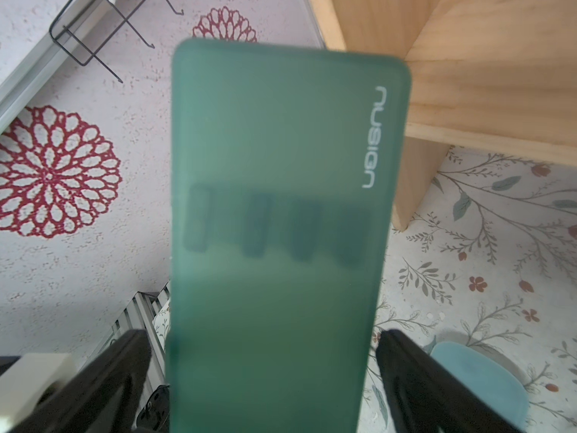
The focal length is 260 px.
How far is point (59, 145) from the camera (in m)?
0.410
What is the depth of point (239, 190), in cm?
8.4
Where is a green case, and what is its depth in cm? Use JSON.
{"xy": [287, 121], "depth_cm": 8.0}
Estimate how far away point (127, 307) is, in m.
0.589
